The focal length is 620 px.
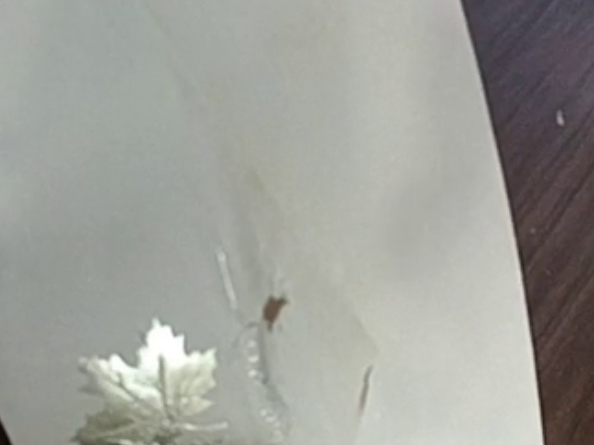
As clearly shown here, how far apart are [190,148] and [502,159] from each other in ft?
0.253

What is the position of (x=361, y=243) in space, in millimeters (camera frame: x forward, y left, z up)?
(110, -11, -4)

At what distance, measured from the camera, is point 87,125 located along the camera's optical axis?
0.081 metres

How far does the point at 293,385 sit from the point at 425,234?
40mm

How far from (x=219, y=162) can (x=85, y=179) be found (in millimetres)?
21

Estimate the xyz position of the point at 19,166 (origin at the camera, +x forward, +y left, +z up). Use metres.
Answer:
(0.076, 0.037, 0.007)

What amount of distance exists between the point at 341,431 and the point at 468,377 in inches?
1.42

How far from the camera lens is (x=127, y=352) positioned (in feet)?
0.279

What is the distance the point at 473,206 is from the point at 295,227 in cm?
4.7

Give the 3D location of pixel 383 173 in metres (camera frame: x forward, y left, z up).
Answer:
(0.113, -0.016, 0.009)

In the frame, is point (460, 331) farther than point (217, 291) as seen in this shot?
Yes

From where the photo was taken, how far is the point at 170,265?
89 mm

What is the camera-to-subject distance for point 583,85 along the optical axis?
0.157 meters

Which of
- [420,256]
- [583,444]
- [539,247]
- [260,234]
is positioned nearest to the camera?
[260,234]

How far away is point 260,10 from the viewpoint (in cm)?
9.6

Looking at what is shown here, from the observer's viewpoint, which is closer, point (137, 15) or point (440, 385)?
point (137, 15)

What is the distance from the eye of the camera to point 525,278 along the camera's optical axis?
141 mm

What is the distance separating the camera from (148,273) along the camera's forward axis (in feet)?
0.284

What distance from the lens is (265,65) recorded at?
0.319 ft

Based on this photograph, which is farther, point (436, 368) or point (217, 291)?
point (436, 368)

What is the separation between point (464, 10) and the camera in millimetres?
127

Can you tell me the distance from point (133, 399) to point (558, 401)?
11.9 cm

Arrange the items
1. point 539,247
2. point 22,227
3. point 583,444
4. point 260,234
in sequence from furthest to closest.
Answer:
point 583,444
point 539,247
point 260,234
point 22,227
